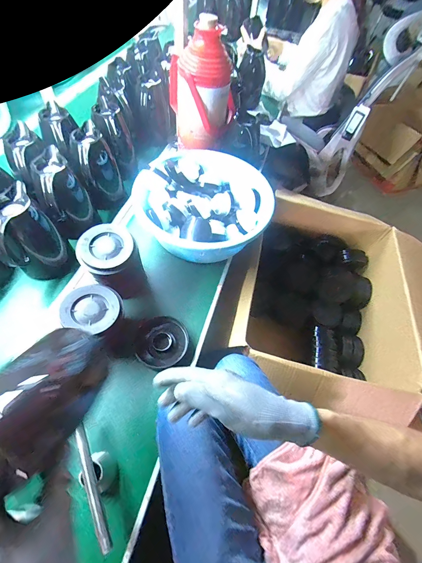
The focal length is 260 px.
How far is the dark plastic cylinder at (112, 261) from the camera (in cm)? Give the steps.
Edge pixels: (100, 224), (125, 299)
Physical span ≈ 18.8 cm
Span in pixels = √((125 - 100)² + (299 - 224)²) = 79 px
Distance from the camera = focal length · physical span / span in pixels = 260 · 18.8 / 79 = 61.9 cm
